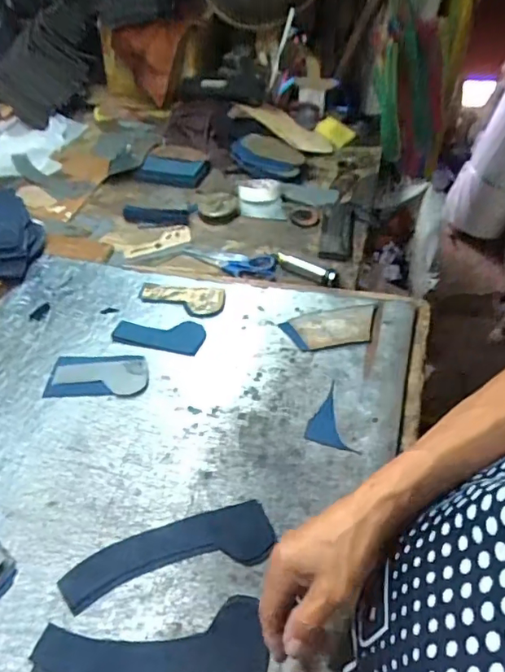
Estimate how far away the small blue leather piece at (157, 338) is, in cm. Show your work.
Edge pixels: (111, 338), (205, 338)
True span ≈ 13.4 cm
Span in pixels = 205 - 111 = 94 px
Focal length ≈ 510 px
Depth = focal length · true span / span in pixels = 510 · 13.4 / 94 = 72.7 cm
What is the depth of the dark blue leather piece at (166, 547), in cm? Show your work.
Edge pixels: (57, 587), (271, 526)
True span ≈ 22.4 cm
Span in pixels = √((271 - 57)² + (587 - 526)²) = 223 px
Depth = focal length · true span / span in pixels = 510 · 22.4 / 223 = 51.2 cm
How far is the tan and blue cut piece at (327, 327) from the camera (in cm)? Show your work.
Edge pixels: (278, 326), (375, 310)
True span ≈ 13.6 cm
Span in pixels = √((375 - 278)² + (326 - 310)²) = 98 px
Depth = focal length · true span / span in pixels = 510 · 13.6 / 98 = 70.8 cm
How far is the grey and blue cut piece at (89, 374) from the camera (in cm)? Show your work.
Edge pixels: (49, 377), (149, 377)
True span ≈ 13.5 cm
Span in pixels = 149 - 49 = 100 px
Depth = focal length · true span / span in pixels = 510 · 13.5 / 100 = 68.8 cm
